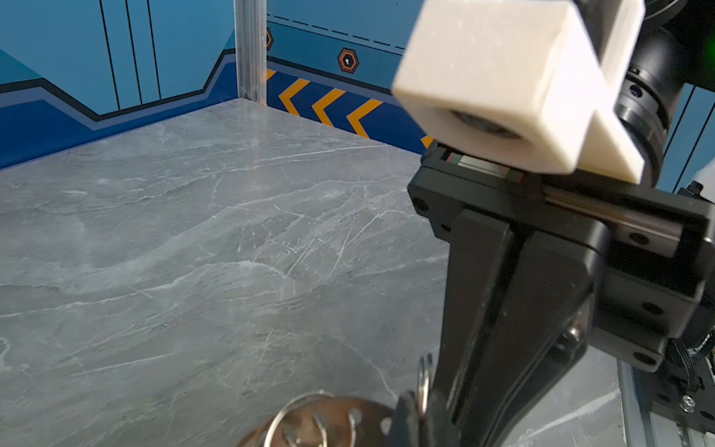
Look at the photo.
The point at x=210, y=83 and the point at x=573, y=256: which of them is farther from the lens?
Answer: the point at x=210, y=83
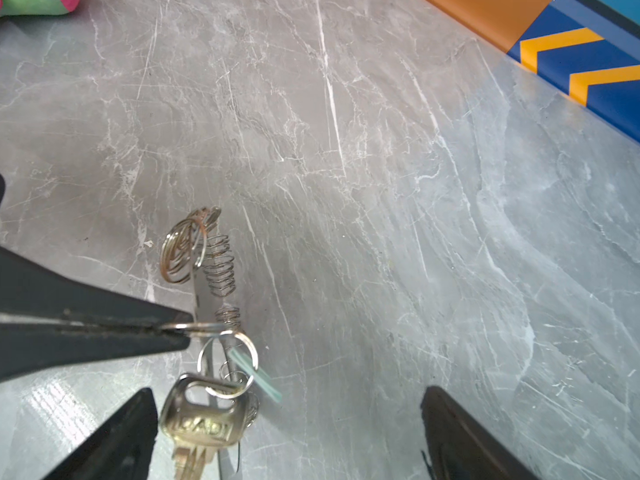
The point at x=557, y=144 and the point at x=1, y=44: which of them is farther from the lens?
Answer: the point at x=557, y=144
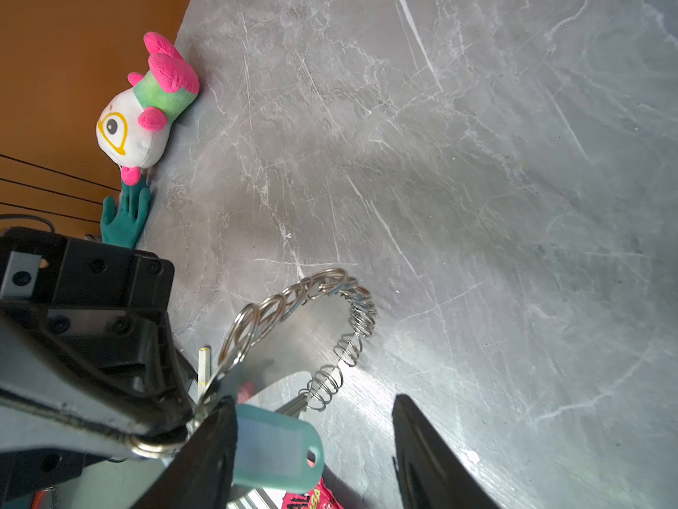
The point at x=415, y=46 and the tagged key @ x=274, y=447: which of them is farther from the lens?
Answer: the point at x=415, y=46
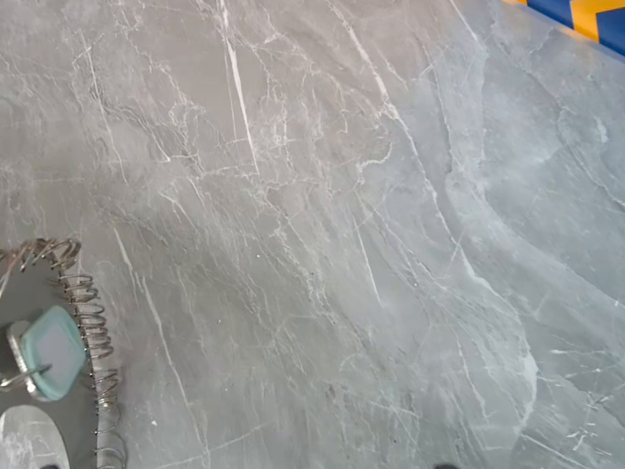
The point at x=301, y=307 and the point at x=469, y=52: which of them is farther from the lens?
Answer: the point at x=469, y=52
